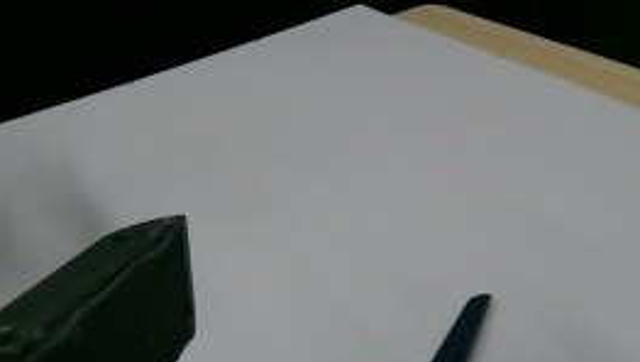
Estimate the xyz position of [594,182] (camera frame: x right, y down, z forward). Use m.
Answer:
(0.156, 0.000, 0.282)

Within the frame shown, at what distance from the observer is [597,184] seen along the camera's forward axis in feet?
0.921

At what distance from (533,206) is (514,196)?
1.3 centimetres

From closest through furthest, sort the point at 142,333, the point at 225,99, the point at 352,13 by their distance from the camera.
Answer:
the point at 142,333 < the point at 225,99 < the point at 352,13

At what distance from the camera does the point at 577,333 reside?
208mm

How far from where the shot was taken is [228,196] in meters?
0.331

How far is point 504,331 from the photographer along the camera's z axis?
0.217 metres

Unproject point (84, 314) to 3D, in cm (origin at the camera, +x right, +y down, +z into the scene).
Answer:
(-2.6, 1.5, 6.4)

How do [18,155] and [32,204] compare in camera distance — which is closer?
[32,204]

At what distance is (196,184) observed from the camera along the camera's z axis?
34.8cm

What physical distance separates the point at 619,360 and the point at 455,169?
0.148 meters

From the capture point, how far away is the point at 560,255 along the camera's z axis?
9.63 inches

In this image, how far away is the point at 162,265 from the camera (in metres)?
0.080

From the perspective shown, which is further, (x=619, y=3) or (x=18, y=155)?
(x=619, y=3)

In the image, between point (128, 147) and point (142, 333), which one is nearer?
point (142, 333)

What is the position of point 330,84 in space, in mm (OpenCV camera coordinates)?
(10, -78, 433)

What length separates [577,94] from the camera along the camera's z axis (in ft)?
1.186

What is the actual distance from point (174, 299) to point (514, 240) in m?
0.213

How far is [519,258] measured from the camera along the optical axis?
0.248 metres

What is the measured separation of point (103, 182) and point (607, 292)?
0.307 m

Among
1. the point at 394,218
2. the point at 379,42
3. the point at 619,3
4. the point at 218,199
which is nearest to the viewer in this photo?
the point at 394,218

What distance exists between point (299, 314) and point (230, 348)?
33 mm

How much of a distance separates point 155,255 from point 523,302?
0.193 metres
